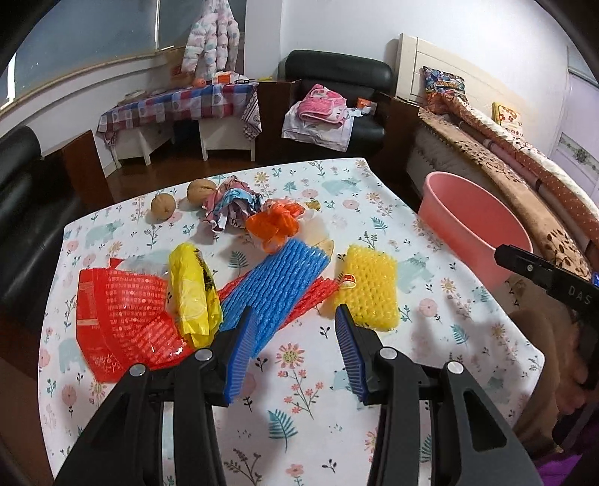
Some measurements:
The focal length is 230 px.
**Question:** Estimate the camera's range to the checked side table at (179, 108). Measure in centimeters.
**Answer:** about 108.9 cm

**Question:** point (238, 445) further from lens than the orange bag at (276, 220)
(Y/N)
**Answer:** N

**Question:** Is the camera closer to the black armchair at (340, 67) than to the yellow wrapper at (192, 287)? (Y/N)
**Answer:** N

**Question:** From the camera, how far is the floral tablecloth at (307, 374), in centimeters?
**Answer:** about 15.3 cm

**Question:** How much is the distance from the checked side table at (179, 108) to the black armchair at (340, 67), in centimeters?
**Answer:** about 113.8 cm

